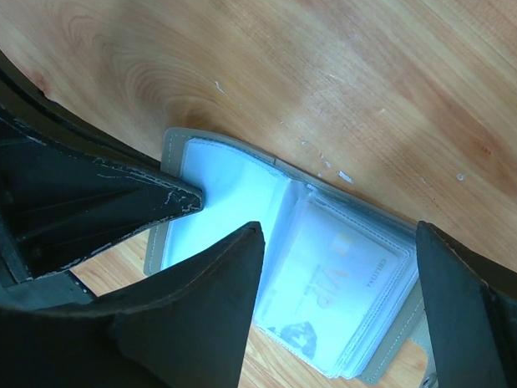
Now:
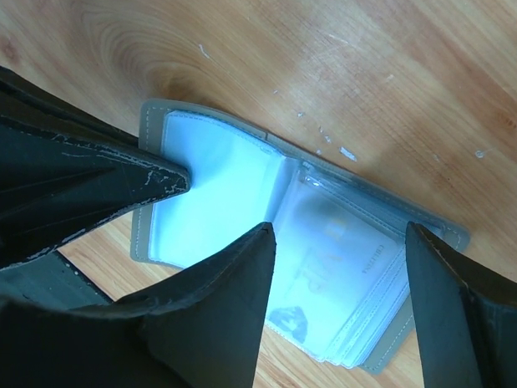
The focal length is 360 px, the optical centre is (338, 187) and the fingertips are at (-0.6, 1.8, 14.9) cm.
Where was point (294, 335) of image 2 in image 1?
[304, 352]
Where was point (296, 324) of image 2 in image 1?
[305, 339]
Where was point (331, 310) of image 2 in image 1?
[339, 324]
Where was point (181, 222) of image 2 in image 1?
[193, 239]
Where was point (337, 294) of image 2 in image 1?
[343, 308]
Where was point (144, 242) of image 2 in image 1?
[157, 258]
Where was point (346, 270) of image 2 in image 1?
[351, 285]
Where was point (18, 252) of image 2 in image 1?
[53, 262]
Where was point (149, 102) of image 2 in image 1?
[172, 130]
